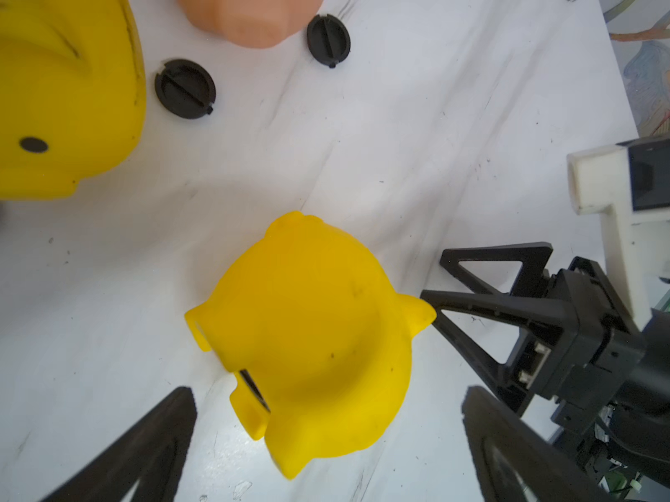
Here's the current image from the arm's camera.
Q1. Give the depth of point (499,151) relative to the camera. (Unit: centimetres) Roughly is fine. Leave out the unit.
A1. 29

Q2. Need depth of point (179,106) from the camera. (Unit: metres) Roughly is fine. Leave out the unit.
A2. 0.18

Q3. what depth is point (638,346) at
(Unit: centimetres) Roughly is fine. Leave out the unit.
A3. 13

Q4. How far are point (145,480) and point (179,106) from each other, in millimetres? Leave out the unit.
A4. 185

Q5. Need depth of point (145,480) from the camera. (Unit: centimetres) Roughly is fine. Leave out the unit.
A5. 8

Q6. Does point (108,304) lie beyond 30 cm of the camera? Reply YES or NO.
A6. NO

